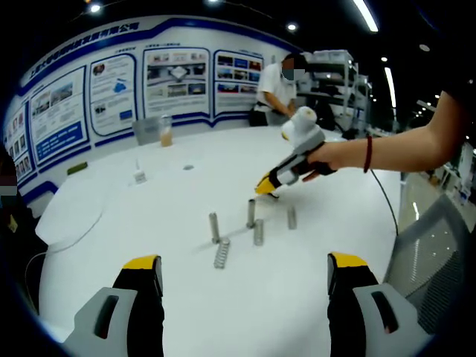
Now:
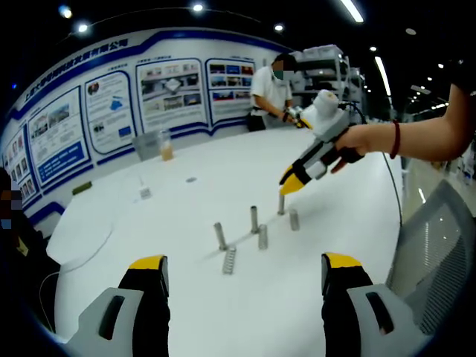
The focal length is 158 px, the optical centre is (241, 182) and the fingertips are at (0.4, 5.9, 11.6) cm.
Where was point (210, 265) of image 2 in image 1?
[202, 258]
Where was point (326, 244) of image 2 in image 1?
[324, 245]
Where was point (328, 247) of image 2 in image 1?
[327, 248]
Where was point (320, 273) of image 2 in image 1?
[326, 272]
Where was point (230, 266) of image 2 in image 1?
[222, 260]
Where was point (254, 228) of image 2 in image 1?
[250, 223]
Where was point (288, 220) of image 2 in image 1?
[286, 217]
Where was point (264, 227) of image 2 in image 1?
[260, 223]
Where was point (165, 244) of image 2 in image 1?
[156, 232]
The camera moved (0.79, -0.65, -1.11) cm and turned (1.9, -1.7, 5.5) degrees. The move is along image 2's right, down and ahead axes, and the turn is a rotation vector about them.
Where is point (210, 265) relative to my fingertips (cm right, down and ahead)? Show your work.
In image 1: (202, 258)
Lens distortion: too large to triangulate
Depth by eye ≈ 23.1 cm
Right of the camera ≈ -5.1 cm
Down from the camera ≈ 13.8 cm
Offset = (right, down, depth) − fingertips = (-5.1, 13.8, 23.1) − (0.4, 5.9, 11.6) = (-5.5, 7.9, 11.5) cm
Is that point where the fingertips would close? no
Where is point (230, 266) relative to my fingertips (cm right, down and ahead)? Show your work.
In image 1: (222, 260)
Lens distortion: small
Corrected for the turn = (222, 260) rotated by (-1.9, 1.7, -5.5) degrees = (234, 268)
Shift in x = 234 − 230 = 4 px, too small to triangulate
Depth by eye ≈ 22.6 cm
Right of the camera ≈ -1.9 cm
Down from the camera ≈ 13.4 cm
Offset = (right, down, depth) − fingertips = (-1.9, 13.4, 22.6) − (0.4, 5.9, 11.6) = (-2.3, 7.5, 11.0) cm
Is that point where the fingertips would close? no
